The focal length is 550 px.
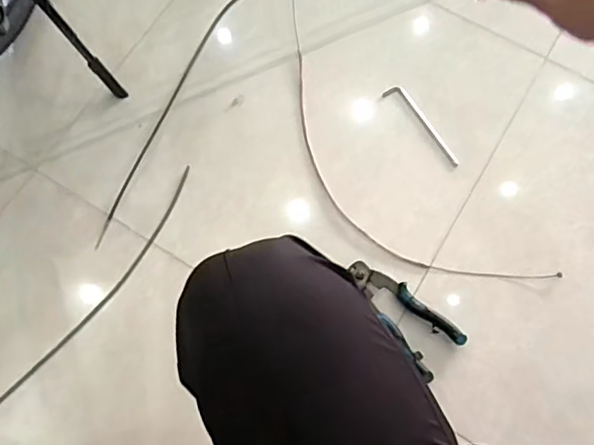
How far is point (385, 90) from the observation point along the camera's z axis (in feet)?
2.946

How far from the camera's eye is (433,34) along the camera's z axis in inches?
36.96

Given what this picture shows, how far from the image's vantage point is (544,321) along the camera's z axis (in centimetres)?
79.1

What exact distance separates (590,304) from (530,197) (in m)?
0.178

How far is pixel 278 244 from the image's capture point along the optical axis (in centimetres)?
47.3

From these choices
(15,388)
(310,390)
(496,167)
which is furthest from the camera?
(496,167)

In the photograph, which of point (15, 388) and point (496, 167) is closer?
point (15, 388)

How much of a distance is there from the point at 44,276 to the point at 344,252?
17.52 inches

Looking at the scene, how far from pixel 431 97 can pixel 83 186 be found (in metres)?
0.573

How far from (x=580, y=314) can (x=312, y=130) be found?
19.09 inches

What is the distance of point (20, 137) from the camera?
0.902 m

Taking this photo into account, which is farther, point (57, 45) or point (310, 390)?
point (57, 45)

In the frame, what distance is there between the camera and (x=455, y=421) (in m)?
0.743

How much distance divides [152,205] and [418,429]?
1.881 feet

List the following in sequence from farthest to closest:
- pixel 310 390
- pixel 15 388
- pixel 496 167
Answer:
1. pixel 496 167
2. pixel 15 388
3. pixel 310 390

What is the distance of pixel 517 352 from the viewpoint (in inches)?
30.58

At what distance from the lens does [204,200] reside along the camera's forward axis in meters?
0.857

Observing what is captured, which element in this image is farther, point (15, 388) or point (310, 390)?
point (15, 388)

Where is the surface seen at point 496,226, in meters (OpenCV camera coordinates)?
(0.303, 0.006, 0.835)

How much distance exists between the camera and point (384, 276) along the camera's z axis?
793 millimetres

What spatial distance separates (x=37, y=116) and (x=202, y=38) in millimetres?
302

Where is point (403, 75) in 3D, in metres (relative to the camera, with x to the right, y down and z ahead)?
(0.176, -0.243, 0.907)

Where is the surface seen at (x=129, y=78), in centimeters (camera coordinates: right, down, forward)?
(-27.5, -23.8, 91.0)
